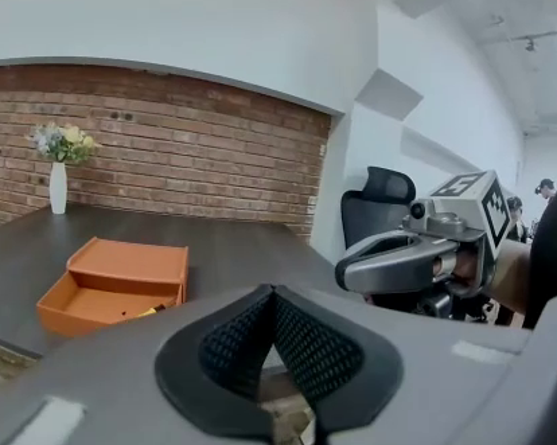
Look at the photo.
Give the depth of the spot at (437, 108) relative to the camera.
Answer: That's 121.8 cm.
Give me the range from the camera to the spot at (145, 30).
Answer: 51.5 cm from the camera.
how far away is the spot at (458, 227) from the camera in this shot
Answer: It's roughly 13.5 cm from the lens.
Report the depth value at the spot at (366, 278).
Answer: Close to 14.6 cm.
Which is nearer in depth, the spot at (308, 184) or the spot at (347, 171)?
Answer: The spot at (347, 171) is the nearer one.
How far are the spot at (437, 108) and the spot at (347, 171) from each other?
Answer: Straight line: 113.7 cm.
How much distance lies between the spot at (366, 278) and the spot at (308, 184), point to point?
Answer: Best guess: 104.2 cm.
